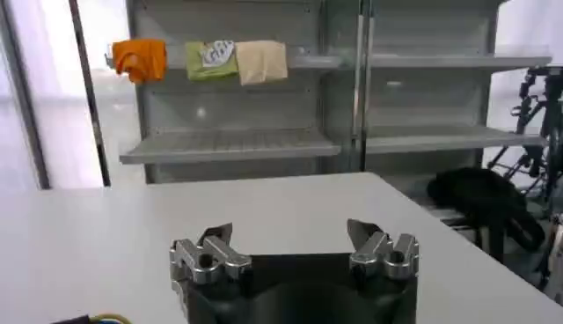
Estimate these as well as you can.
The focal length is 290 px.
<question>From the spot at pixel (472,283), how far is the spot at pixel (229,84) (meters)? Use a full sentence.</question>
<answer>The actual distance between the spot at pixel (472,283) and the spot at pixel (229,84) is close to 1.367 meters.</answer>
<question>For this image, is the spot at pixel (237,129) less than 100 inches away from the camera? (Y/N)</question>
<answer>Y</answer>
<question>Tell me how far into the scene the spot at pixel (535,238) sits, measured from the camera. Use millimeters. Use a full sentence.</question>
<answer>Along the camera's viewing axis, the spot at pixel (535,238) is 1187 millimeters out.</answer>
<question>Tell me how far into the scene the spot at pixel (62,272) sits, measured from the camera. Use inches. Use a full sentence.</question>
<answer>Seen from the camera, the spot at pixel (62,272) lies at a depth of 14.1 inches.</answer>
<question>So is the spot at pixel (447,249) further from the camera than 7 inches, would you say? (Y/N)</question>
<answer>Y</answer>
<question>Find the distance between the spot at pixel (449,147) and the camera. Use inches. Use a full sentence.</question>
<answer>The spot at pixel (449,147) lies at roughly 52.7 inches from the camera.</answer>
